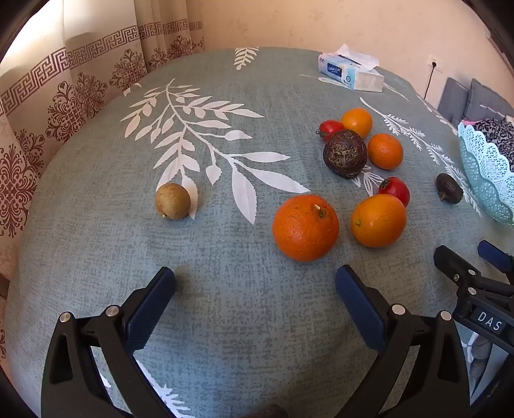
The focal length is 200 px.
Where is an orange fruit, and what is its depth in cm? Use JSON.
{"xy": [305, 224], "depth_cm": 9.8}
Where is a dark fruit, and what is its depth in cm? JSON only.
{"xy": [345, 154], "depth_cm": 14.2}
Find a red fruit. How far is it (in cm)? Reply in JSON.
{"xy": [393, 186], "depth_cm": 12.6}
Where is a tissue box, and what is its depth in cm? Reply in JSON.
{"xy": [345, 70], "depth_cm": 27.5}
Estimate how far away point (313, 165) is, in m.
0.17
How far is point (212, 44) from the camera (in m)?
0.78
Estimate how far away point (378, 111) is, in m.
0.24
